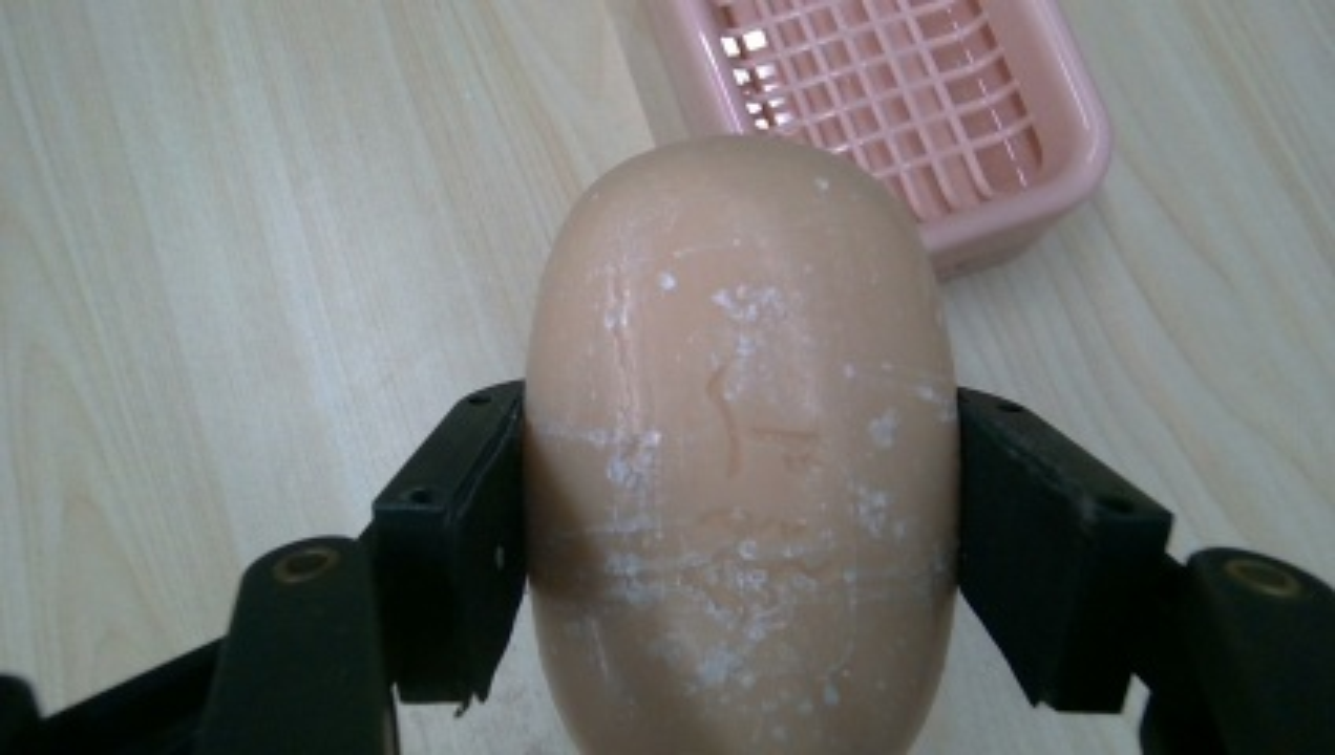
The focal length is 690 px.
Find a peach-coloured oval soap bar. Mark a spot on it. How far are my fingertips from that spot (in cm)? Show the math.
Where the fingertips would meet: at (720, 416), depth: about 11.2 cm
Peach-coloured oval soap bar: at (744, 441), depth: about 7.3 cm
Forward = object depth - fingertip depth = 7.3 - 11.2 = -3.9 cm
Right of the fingertips: about -0.1 cm
Down from the fingertips: about 0.0 cm
Total distance = sqrt(forward^2 + right^2 + down^2) = sqrt((-3.9)^2 + (-0.1)^2 + 0.0^2) = 3.9 cm
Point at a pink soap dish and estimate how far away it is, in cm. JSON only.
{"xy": [939, 86], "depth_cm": 17.4}
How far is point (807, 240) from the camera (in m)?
0.076
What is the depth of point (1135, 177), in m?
0.186
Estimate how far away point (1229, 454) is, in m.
0.174
